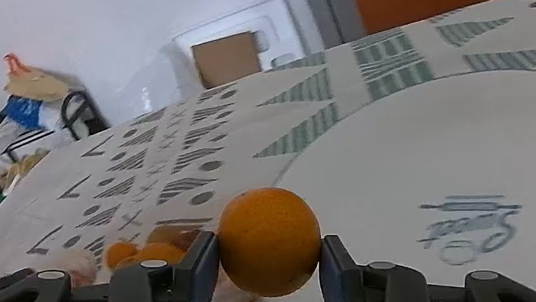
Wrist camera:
the orange fruit @ <270, 236> real width:
28mm
the white plate @ <535, 179> to the orange fruit @ <270, 236> dist:
171mm
the white plate z distance from camera:
223mm
distance from camera to the orange fruit @ <270, 236>:
124mm
